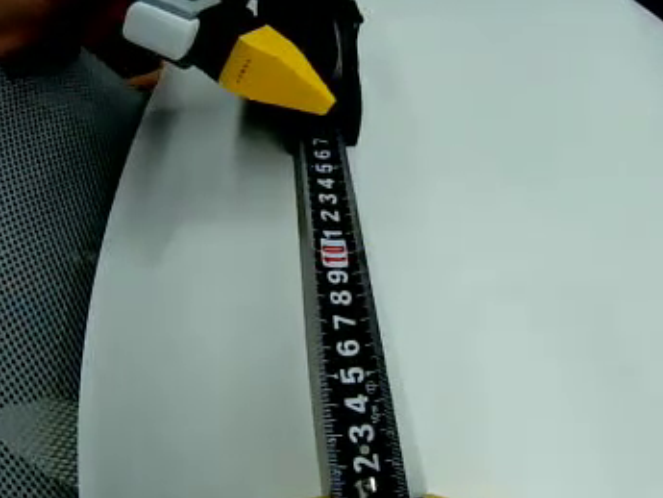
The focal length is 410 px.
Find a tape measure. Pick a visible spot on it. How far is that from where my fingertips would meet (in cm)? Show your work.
Where the fingertips would meet: pixel (388, 479), depth ≈ 12.5 cm
Tape measure: pixel (354, 398), depth ≈ 12.1 cm
Ahead = object depth - fingertip depth = 12.1 - 12.5 = -0.4 cm
Right of the fingertips ≈ -1.1 cm
Down from the fingertips ≈ -3.0 cm
Straight-line distance = √(ahead² + right² + down²) = √((-0.4)² + (-1.1)² + (-3.0)²) = 3.2 cm
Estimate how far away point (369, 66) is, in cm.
23.8
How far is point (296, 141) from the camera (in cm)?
19.5
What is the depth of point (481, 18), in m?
0.271
